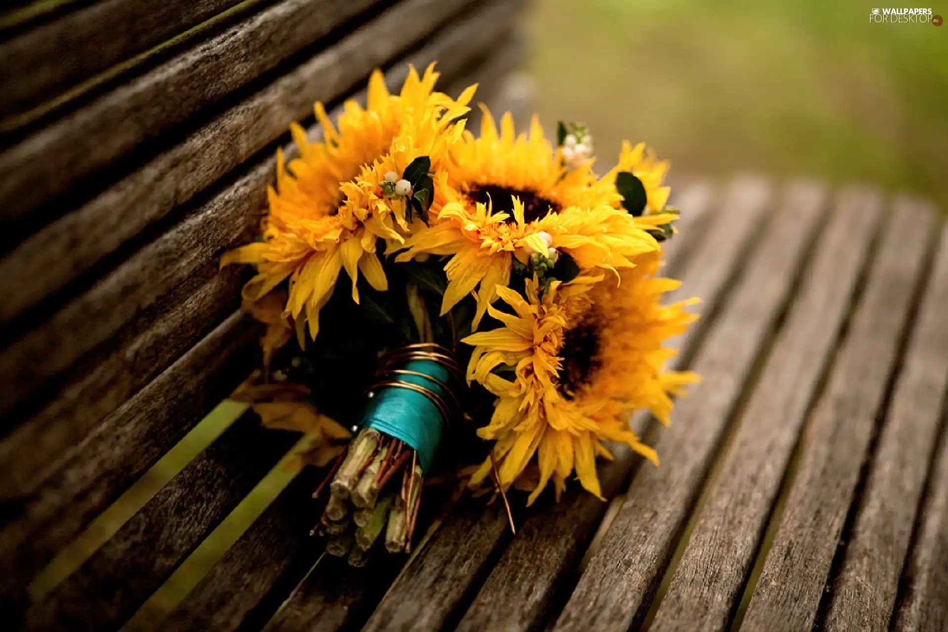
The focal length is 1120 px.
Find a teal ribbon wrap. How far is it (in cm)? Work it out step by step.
Location: (412, 409)
Endpoints: (420, 359), (422, 471)
Size in pixels = sqrt((422 - 420)**2 + (471 - 359)**2) = 112 px
True size ~ 6.3 cm
Depth = focal length * true size / size in pixels = 1120 * 6.3 / 112 = 63.0 cm
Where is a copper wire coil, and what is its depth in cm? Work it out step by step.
Location: (426, 392)
Endpoints: (384, 357), (460, 400)
Size in pixels = sqrt((460 - 384)**2 + (400 - 357)**2) = 87 px
True size ~ 5.1 cm
Depth = focal length * true size / size in pixels = 1120 * 5.1 / 87 = 65.7 cm
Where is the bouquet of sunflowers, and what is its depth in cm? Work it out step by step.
Location: (457, 308)
Endpoints: (267, 425), (665, 171)
Size in pixels = sqrt((665 - 267)**2 + (425 - 171)**2) = 472 px
True size ~ 27.2 cm
Depth = focal length * true size / size in pixels = 1120 * 27.2 / 472 = 64.5 cm
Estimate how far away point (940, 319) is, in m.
0.89
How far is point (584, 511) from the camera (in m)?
0.69
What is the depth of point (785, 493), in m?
0.73
